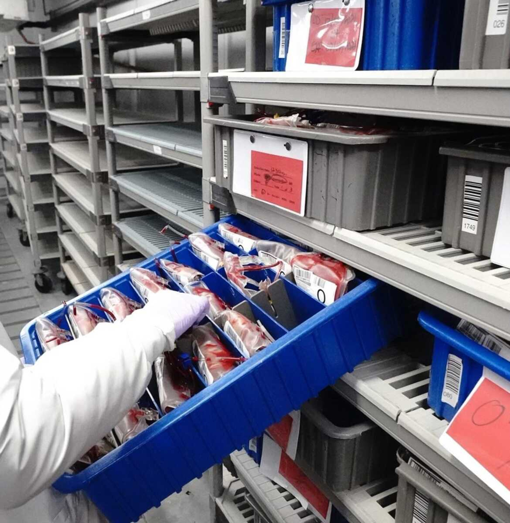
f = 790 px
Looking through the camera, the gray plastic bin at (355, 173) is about 1702 millimetres away.
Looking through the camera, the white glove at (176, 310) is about 1792 millimetres away.
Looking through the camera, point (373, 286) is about 1716 millimetres away.
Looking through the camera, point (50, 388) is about 1583 millimetres away.
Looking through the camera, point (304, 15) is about 1811 millimetres away.
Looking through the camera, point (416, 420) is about 1648 millimetres away.
